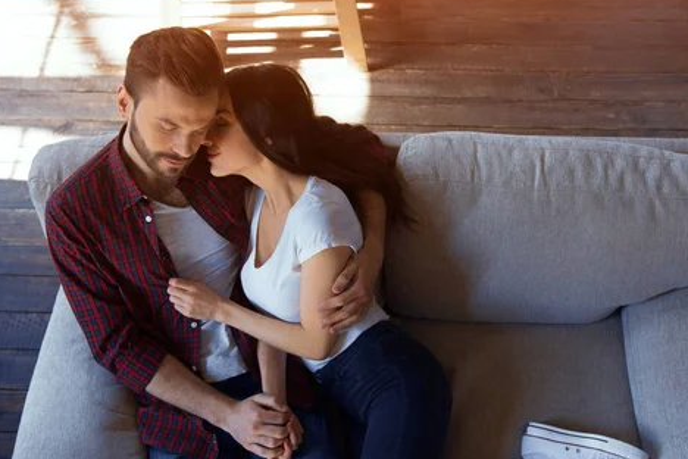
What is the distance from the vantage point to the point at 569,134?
2.92 metres

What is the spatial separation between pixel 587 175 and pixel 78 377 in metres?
1.06

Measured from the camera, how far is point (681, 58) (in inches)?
122

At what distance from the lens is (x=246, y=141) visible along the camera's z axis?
1.72 meters

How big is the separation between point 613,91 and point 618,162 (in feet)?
3.99

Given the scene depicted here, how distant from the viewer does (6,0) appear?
3.30 metres

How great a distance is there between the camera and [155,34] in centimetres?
162

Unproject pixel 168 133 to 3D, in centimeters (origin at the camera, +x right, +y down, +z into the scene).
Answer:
(-30, -17, 165)

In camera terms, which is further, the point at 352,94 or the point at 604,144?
the point at 352,94

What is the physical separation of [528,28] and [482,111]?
0.41 metres

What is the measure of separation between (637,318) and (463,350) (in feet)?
1.20

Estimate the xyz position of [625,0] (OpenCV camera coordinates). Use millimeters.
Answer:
(978, -794, 3259)

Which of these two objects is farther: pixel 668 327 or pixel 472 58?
pixel 472 58

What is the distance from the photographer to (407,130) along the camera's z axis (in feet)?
9.63

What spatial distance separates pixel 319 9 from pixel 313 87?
0.82ft

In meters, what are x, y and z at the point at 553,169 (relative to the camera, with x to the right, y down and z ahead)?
(0.42, -0.12, 1.88)

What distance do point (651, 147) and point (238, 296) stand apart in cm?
91

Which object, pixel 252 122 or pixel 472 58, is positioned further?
pixel 472 58

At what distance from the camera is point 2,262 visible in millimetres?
2684

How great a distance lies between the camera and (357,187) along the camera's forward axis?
1.88 metres

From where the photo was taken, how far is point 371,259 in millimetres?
1824
